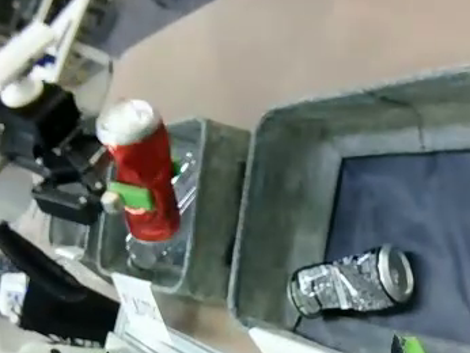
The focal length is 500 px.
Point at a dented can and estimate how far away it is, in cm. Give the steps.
Position in the image: (355, 283)
Edges: (343, 259), (358, 311)
Apparent span = √((358 − 343)² + (311 − 259)²) = 54 px
Actual span ≈ 4.9 cm
Distance from the camera = focal length × actual span ÷ apparent span = 500 × 4.9 ÷ 54 = 45.4 cm
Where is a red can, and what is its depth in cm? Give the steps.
Position in the image: (137, 169)
Edges: (117, 180), (171, 161)
Apparent span = √((171 − 117)² + (180 − 161)²) = 57 px
Actual span ≈ 4.8 cm
Distance from the camera = focal length × actual span ÷ apparent span = 500 × 4.8 ÷ 57 = 42.1 cm
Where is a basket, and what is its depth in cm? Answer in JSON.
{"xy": [273, 207], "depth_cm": 51.3}
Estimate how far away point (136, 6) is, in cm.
411.8
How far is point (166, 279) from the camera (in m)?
0.736
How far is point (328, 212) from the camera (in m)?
0.515
